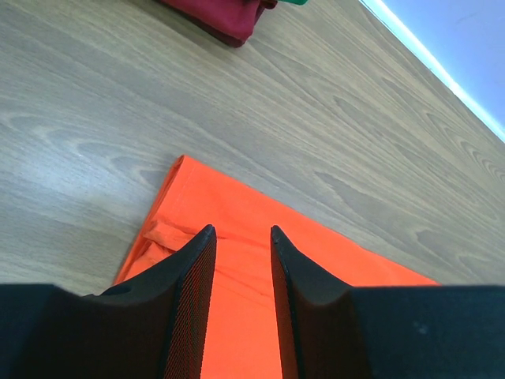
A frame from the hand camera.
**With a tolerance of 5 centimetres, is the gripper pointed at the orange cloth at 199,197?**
No.

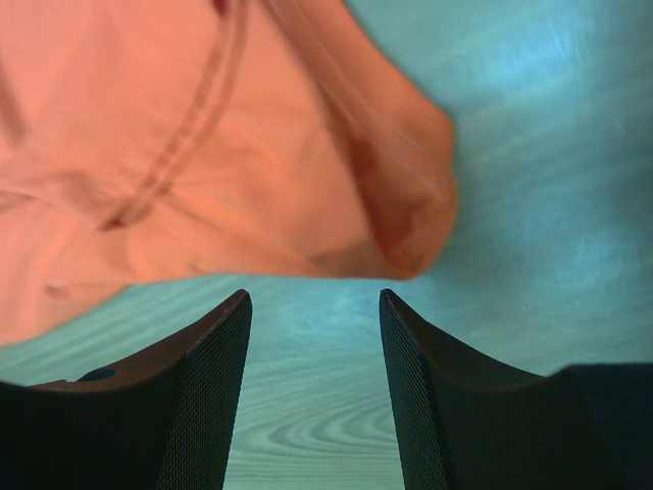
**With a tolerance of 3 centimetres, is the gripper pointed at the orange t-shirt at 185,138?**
No.

